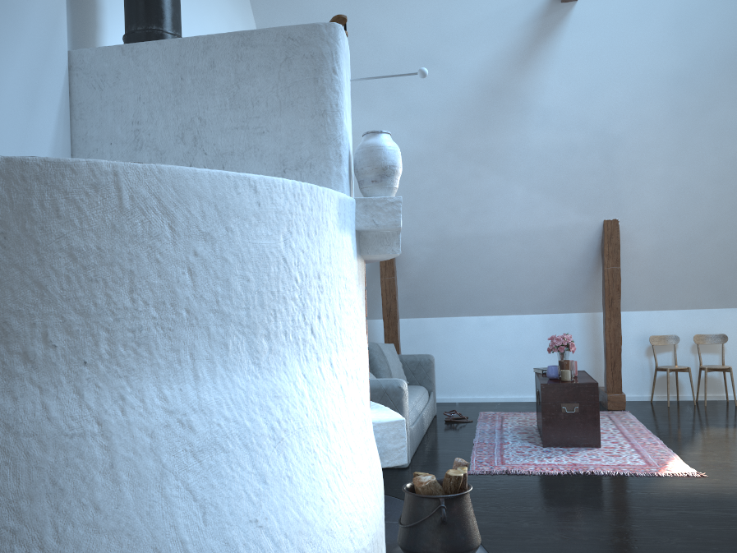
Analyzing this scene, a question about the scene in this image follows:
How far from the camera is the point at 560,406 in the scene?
558cm

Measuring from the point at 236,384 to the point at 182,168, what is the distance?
654mm

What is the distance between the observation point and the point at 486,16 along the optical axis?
603cm

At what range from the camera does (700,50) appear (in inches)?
237

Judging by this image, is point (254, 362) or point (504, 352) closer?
point (254, 362)

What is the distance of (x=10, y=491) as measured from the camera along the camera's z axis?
1.73 metres

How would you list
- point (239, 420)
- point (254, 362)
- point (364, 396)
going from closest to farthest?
1. point (239, 420)
2. point (254, 362)
3. point (364, 396)

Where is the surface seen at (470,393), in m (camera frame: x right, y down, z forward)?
(1.13, 1.30, 8.11)

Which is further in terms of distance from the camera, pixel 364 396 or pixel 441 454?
pixel 441 454

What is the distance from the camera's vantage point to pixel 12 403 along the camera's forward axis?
5.98ft

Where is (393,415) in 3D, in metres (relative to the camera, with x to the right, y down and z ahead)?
(0.11, 0.63, 3.29)

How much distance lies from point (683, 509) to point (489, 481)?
116 cm

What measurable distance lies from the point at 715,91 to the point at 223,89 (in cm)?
483

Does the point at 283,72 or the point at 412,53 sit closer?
the point at 283,72

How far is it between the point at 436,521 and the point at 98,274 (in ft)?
6.39

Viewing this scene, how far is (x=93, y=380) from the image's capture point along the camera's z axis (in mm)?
1916

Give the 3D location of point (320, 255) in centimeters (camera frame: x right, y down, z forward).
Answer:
(-17, -7, 256)

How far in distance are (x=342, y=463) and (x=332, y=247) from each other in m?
0.77

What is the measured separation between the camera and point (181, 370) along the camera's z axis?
6.73 ft

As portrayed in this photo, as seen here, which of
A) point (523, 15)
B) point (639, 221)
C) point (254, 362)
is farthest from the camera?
point (639, 221)

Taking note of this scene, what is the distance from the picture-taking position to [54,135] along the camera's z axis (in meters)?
2.99

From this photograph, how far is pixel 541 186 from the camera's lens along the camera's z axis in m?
6.99

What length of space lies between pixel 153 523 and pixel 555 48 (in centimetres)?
545
